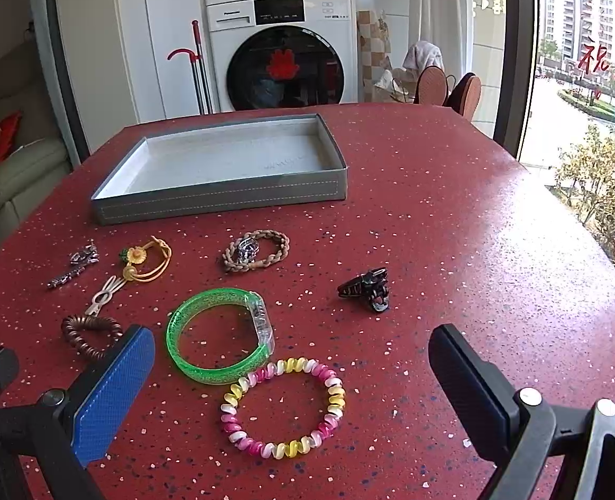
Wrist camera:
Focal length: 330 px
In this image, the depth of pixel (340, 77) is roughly 124 centimetres.
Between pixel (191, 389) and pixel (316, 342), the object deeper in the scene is pixel (316, 342).
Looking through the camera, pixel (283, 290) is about 25 centimetres away.
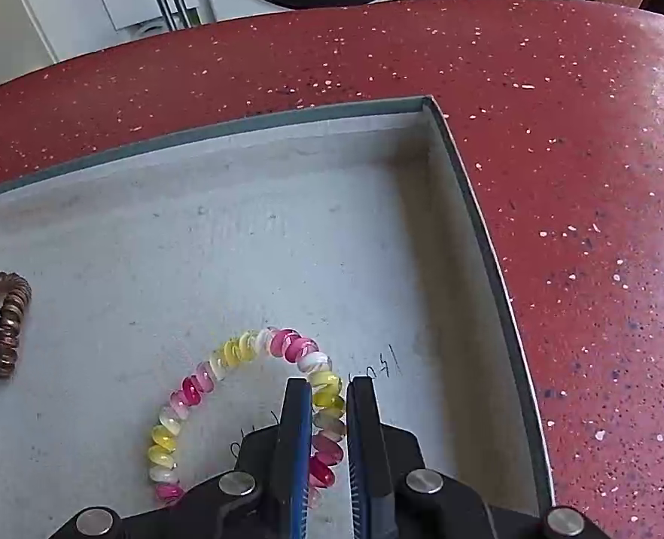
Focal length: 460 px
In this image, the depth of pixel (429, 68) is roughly 25 centimetres.
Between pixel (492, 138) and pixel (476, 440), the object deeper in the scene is pixel (492, 138).
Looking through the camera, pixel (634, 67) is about 24 centimetres away.
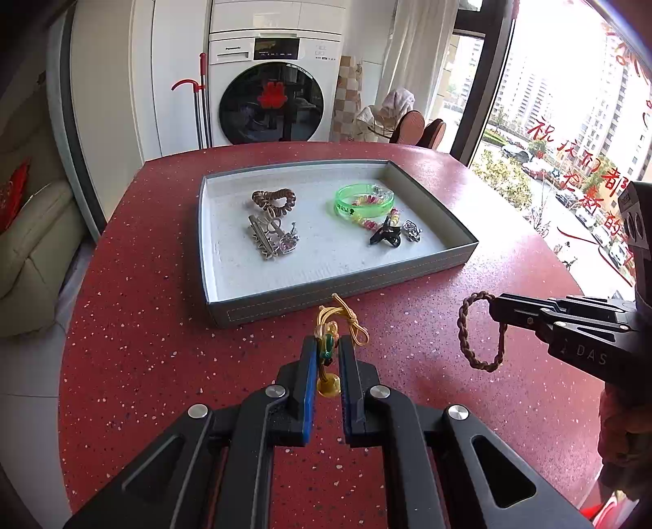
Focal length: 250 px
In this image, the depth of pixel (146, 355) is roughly 16 centimetres.
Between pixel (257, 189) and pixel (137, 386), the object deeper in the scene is pixel (257, 189).
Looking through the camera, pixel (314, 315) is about 21 centimetres away.
